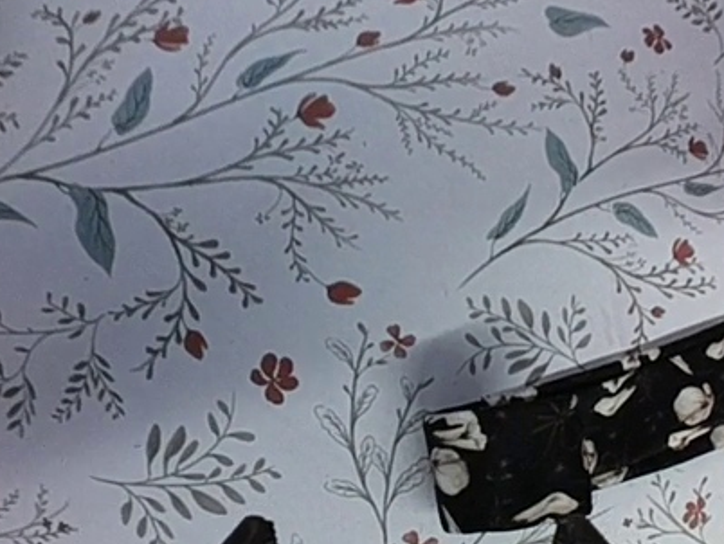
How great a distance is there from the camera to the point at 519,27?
10.14 inches

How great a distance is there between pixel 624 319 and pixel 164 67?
8.49 inches

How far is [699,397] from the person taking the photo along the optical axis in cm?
21.3

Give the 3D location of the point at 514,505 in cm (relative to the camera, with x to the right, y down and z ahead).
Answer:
(4.4, 7.0, 17.0)

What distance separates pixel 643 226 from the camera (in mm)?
238

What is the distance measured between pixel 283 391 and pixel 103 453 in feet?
0.233

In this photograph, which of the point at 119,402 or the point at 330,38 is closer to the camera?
the point at 119,402

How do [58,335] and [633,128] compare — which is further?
[633,128]

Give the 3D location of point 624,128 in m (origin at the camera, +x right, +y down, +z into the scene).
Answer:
(0.115, -0.063, 0.249)

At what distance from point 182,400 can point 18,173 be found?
11.6cm

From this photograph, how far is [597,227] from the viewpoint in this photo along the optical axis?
9.31 inches

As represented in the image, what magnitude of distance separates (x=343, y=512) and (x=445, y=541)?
3.8 cm

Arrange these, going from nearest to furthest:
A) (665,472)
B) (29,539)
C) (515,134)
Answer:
(29,539)
(665,472)
(515,134)

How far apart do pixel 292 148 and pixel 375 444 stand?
0.380ft

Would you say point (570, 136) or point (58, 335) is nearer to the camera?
point (58, 335)

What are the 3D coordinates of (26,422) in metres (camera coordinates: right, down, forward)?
(-0.127, 0.057, 0.204)

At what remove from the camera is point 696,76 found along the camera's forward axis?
25.9 cm

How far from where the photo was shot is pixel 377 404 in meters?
0.215

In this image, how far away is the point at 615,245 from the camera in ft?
0.772

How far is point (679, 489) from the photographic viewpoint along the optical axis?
0.699 feet

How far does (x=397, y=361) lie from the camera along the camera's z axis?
0.220 meters

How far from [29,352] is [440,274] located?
0.160 metres

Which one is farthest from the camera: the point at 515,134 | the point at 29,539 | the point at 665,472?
the point at 515,134
